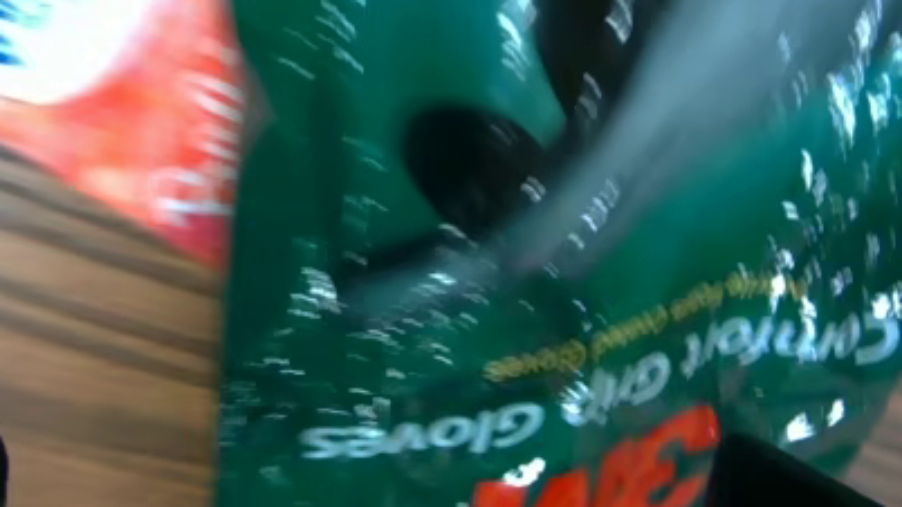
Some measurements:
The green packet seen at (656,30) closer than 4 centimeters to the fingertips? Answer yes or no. No
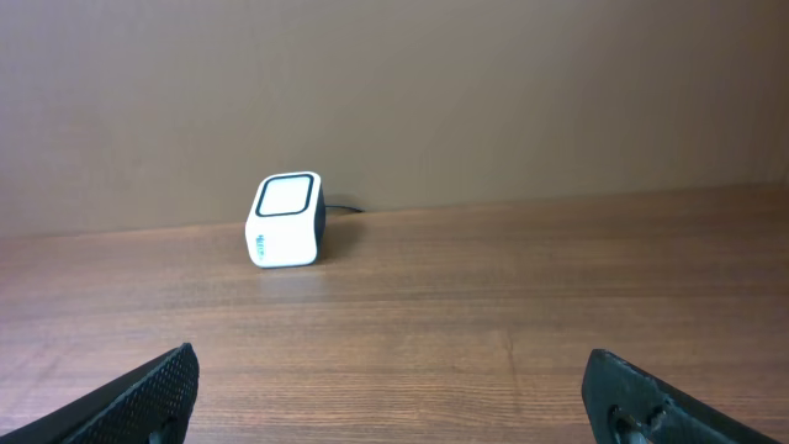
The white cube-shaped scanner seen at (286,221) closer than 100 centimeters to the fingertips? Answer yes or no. Yes
